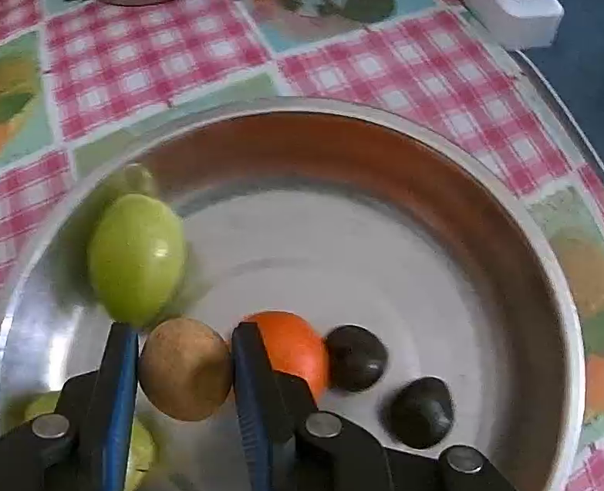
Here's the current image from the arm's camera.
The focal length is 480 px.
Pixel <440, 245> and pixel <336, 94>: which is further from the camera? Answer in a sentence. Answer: Pixel <336, 94> is the more distant one.
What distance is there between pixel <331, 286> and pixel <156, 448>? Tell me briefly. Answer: About 99 mm apart.
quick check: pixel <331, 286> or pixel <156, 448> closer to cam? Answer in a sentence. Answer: Pixel <156, 448> is closest.
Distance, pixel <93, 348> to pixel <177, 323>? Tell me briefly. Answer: Close to 94 mm.
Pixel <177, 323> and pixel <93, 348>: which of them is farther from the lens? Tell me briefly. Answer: Pixel <93, 348>, I'd say.
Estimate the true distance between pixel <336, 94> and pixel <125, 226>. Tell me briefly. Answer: About 129 mm, straight-line.
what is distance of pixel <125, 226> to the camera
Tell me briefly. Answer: 174 mm, roughly.
